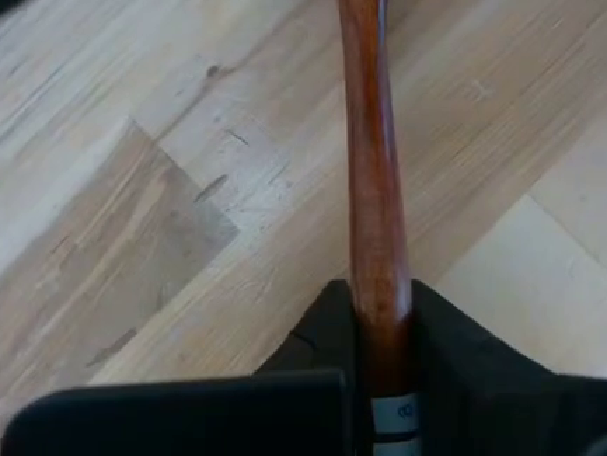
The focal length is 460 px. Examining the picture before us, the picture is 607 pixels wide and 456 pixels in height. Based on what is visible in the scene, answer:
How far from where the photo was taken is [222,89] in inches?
4.75

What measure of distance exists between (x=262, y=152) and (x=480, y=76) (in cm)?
6.1

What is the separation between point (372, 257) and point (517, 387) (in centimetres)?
4.3

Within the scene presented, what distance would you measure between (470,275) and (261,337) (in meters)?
0.055

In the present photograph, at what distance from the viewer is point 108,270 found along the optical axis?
12.0cm

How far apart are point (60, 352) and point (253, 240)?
56 mm

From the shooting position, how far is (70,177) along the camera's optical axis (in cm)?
12.2

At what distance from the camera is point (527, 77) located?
0.378 ft

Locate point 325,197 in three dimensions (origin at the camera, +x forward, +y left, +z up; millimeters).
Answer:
(117, -6, 8)

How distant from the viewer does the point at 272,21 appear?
0.121 meters

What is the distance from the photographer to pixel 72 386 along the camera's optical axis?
118mm

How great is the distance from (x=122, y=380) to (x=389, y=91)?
0.321 feet

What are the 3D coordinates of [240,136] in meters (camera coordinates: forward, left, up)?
(0.119, 0.016, 0.024)

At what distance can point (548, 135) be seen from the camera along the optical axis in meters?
0.114

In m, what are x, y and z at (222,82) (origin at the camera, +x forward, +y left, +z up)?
(0.121, 0.021, 0.038)

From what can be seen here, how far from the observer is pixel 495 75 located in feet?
0.380

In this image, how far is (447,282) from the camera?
4.46 inches

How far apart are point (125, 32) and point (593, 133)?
0.127 meters
